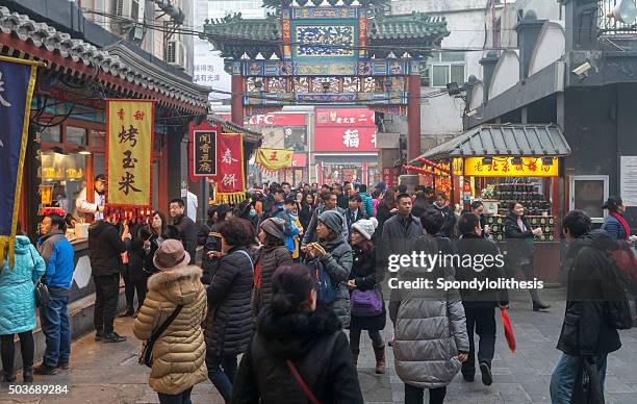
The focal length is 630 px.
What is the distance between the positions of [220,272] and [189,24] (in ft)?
65.3

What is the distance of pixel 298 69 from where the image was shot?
23.0 meters

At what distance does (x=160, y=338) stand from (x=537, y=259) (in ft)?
29.4

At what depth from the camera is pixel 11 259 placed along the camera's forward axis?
509 centimetres

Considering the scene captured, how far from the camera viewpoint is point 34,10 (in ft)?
28.9

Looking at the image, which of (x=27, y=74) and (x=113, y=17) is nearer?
(x=27, y=74)

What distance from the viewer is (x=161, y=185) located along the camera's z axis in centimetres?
1421

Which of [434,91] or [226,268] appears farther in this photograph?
[434,91]

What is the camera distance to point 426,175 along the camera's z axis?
22156 millimetres

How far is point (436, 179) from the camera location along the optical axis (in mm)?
19891

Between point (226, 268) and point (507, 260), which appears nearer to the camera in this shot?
point (226, 268)

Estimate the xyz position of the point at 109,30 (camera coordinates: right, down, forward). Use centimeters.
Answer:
(-436, -358, 1326)

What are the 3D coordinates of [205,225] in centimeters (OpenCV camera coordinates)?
(-181, 37, 1015)

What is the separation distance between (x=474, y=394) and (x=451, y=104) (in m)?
24.0

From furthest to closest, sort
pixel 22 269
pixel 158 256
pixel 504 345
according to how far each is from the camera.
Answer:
pixel 504 345, pixel 22 269, pixel 158 256

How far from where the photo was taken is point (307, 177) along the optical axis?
49.1m

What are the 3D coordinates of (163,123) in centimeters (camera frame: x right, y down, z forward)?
(-331, -168, 1359)

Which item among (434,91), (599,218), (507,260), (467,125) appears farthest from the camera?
(434,91)

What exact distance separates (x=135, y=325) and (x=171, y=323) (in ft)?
0.81

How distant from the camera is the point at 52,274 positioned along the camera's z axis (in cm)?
688

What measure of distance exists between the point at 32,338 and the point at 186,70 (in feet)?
51.7

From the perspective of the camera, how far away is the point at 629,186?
492 inches

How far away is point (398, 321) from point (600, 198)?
928cm
